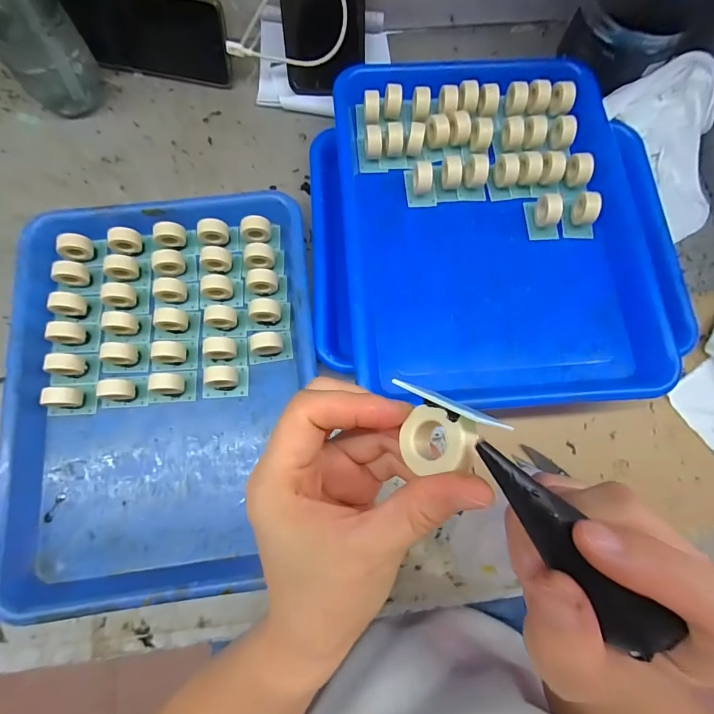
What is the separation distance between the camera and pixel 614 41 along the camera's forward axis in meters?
0.40

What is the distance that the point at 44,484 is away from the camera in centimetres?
32.2

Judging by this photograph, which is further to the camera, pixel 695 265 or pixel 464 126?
pixel 695 265

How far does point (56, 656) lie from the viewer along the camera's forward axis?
0.967ft

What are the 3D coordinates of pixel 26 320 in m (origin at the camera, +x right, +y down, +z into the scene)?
(-0.278, -0.031, 0.336)

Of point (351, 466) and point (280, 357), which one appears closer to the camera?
point (351, 466)

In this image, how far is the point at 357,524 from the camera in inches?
5.75

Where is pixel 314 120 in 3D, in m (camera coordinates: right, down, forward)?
(-0.046, -0.252, 0.427)

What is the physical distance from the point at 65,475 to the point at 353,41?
482 millimetres

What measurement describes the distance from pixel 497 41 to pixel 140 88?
407mm

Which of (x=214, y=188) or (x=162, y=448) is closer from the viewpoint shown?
(x=162, y=448)

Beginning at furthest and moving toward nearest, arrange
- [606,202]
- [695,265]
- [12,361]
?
[695,265] > [606,202] > [12,361]

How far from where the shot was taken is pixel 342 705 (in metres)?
0.22

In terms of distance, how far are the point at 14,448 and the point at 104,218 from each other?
20.6cm

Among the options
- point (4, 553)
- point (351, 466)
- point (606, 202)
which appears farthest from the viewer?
point (606, 202)

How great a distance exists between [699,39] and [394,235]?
0.37m

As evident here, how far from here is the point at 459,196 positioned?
0.37 meters

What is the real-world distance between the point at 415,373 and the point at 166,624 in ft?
0.89

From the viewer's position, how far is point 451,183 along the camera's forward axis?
1.173 feet

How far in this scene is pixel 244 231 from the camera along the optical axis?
36.9 centimetres

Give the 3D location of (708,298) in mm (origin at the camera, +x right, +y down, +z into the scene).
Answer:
(338, -56, 386)

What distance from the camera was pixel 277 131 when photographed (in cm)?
42.6

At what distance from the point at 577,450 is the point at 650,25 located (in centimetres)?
45.7
